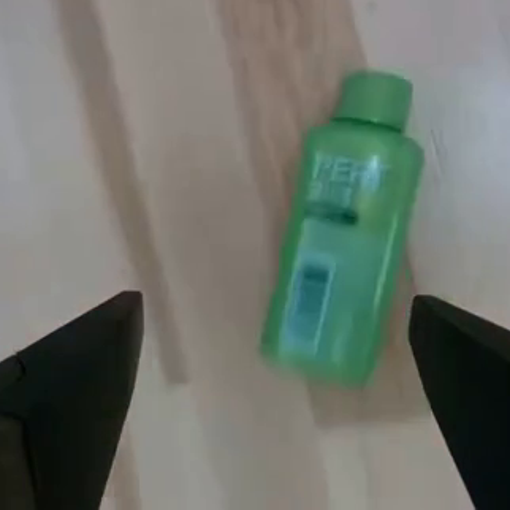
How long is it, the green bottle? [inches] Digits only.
3.7
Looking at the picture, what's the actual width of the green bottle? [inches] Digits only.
1.4
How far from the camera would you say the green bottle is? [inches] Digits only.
6.1
